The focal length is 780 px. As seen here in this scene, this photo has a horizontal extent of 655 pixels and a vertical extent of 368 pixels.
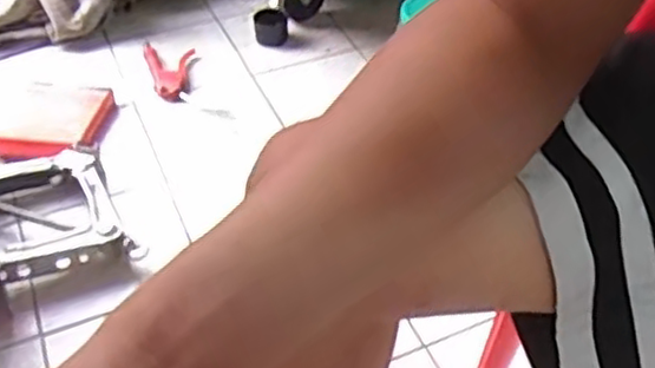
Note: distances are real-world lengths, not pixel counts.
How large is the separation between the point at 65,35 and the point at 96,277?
0.532 metres

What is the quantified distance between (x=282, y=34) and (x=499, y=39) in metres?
1.042

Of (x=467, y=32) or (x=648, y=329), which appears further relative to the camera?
(x=648, y=329)

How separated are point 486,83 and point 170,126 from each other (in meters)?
0.885

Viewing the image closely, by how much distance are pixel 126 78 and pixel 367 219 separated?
98.1 centimetres

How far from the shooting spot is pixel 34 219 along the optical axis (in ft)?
3.340

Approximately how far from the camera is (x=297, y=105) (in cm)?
124.8

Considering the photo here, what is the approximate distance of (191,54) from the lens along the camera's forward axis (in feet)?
4.256

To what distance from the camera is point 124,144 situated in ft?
3.661

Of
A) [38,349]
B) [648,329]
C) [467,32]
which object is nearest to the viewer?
[467,32]

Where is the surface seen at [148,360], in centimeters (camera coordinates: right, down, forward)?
(-6.3, 6.2, 28.7)

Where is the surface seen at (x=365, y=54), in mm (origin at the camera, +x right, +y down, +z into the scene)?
(66, -224, 1328)

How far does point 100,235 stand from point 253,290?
70.3cm

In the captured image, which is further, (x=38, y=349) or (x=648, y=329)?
(x=38, y=349)

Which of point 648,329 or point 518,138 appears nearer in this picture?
point 518,138

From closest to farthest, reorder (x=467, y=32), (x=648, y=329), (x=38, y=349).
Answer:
(x=467, y=32)
(x=648, y=329)
(x=38, y=349)

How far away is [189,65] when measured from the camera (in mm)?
1285

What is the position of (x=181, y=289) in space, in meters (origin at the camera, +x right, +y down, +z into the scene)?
(-0.055, 0.039, 0.303)

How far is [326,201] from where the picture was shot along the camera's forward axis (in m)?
0.321

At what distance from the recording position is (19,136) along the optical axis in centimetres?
111.9

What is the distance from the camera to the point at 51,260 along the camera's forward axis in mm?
952

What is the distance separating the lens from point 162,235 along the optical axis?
3.336 feet

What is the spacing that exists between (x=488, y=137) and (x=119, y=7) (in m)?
1.125
